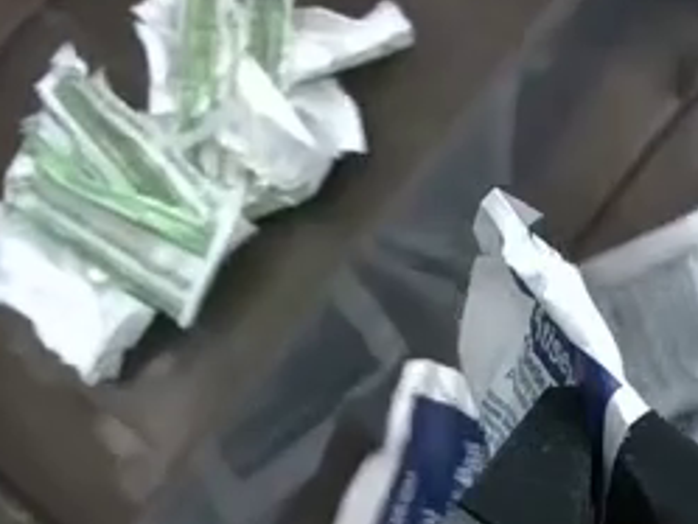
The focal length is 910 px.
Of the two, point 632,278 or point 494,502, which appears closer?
point 494,502

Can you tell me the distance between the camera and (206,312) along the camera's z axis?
211 millimetres

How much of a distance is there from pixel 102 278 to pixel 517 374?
12.0 centimetres

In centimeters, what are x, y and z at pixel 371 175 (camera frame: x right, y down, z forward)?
(0.6, -2.0, 21.0)

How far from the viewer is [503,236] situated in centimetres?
11.4

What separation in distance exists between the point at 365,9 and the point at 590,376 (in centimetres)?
14.3

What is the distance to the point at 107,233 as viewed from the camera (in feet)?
0.686

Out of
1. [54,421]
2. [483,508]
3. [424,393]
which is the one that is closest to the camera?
[483,508]

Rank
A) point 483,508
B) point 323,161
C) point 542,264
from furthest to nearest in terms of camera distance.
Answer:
point 323,161
point 542,264
point 483,508

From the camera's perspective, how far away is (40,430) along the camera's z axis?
21.5 cm

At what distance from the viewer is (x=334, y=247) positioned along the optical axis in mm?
209

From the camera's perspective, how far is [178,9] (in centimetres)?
19.9

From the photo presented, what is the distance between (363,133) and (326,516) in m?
0.085

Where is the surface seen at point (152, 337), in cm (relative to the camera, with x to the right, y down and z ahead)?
(-4.2, 1.7, 21.3)

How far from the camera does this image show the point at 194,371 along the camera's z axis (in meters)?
0.209

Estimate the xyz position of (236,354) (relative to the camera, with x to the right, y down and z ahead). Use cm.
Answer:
(-2.3, 2.0, 20.8)

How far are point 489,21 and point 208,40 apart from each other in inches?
2.51

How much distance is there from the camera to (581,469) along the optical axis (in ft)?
0.261

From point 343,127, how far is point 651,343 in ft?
0.265

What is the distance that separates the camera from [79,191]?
21.2 centimetres

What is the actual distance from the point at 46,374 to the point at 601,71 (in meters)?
0.141

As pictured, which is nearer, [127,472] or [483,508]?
[483,508]
